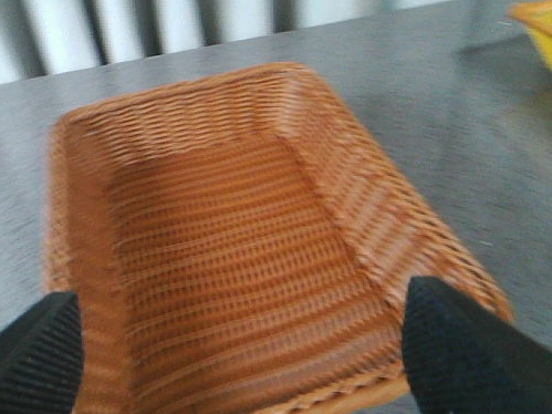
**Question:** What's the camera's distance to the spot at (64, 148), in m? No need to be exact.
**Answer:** 0.44 m, roughly.

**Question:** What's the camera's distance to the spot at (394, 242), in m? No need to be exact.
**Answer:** 0.37 m, roughly.

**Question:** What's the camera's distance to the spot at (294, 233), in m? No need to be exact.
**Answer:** 0.42 m, roughly.

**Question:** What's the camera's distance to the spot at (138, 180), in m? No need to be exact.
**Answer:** 0.48 m, roughly.

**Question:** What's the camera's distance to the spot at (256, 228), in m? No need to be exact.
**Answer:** 0.43 m, roughly.

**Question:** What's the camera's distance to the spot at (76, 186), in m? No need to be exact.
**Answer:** 0.42 m, roughly.

